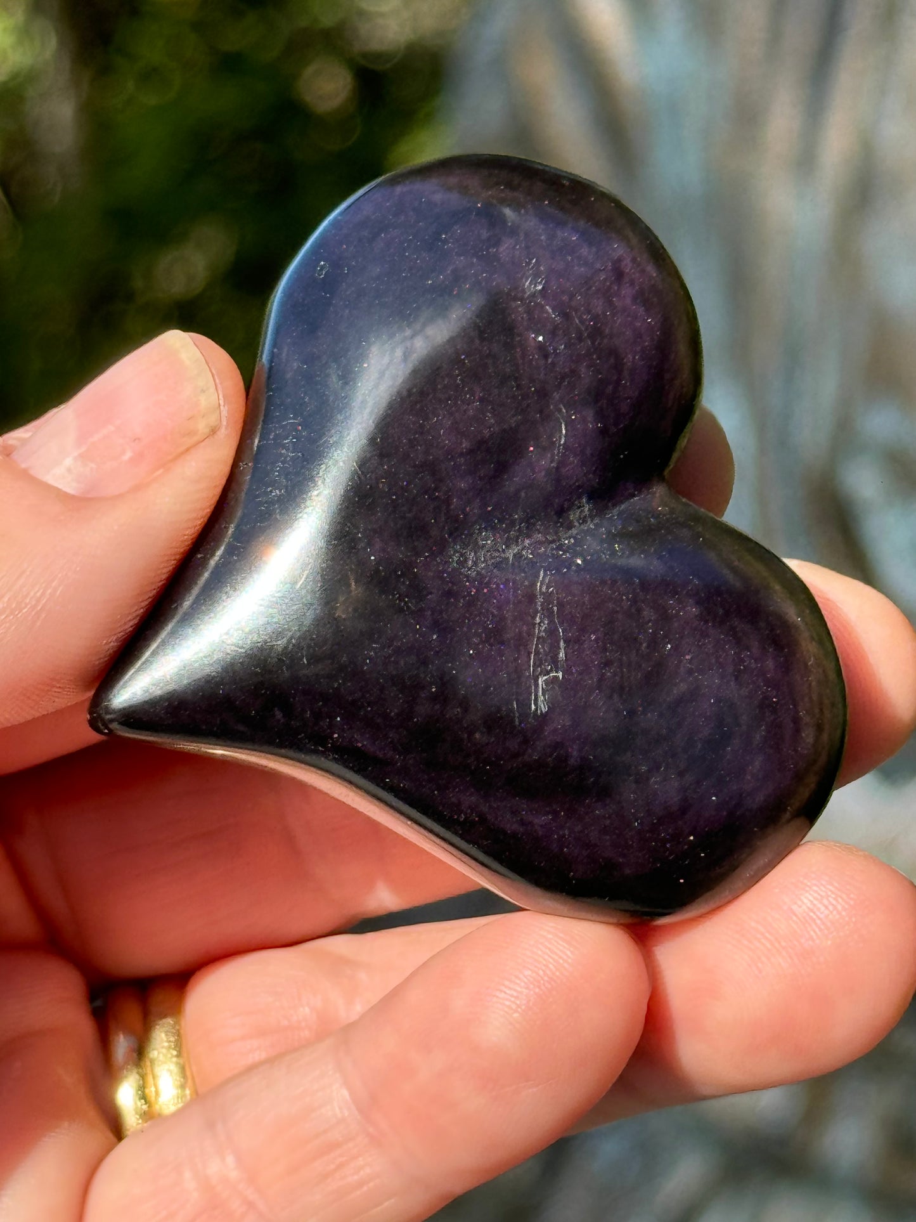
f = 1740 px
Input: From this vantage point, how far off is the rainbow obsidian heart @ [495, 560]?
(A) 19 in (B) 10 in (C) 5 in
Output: (C)
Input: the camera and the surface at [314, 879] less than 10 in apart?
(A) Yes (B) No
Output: (A)
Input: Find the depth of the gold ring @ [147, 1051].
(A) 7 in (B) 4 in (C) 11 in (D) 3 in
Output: (A)
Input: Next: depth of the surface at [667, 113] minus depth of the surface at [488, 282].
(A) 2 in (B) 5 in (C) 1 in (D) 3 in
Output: (D)
